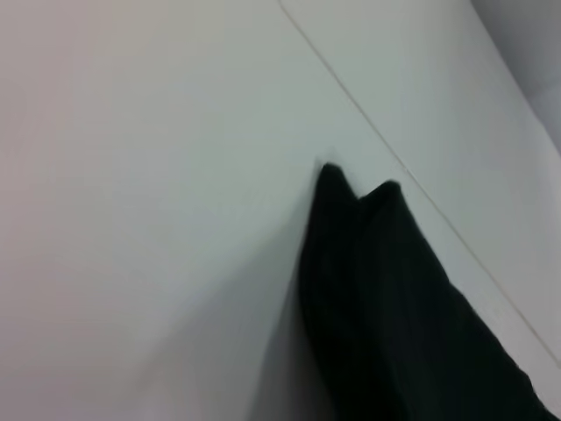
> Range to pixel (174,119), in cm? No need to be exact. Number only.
25
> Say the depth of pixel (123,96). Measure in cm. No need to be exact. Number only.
23
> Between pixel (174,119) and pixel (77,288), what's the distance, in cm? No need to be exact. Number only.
10
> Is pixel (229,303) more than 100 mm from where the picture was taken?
yes
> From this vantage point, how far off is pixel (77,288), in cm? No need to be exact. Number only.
18
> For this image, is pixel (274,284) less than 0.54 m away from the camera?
yes
